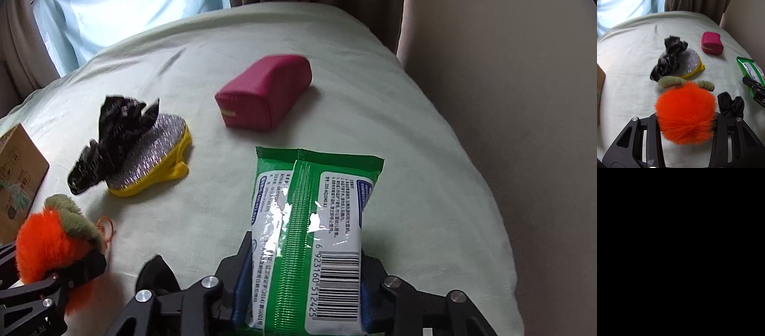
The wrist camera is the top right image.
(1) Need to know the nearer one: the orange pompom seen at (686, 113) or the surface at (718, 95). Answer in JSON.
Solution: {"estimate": "orange pompom seen at (686, 113)"}
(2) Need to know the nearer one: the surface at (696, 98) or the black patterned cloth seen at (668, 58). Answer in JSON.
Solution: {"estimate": "surface at (696, 98)"}
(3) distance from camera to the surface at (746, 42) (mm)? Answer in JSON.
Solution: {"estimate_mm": 341}
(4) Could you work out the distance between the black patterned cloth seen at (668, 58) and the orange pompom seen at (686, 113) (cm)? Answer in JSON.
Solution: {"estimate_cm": 12.8}
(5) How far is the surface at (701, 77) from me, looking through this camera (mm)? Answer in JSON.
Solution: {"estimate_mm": 193}
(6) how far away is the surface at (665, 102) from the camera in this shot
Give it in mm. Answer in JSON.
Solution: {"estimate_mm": 76}
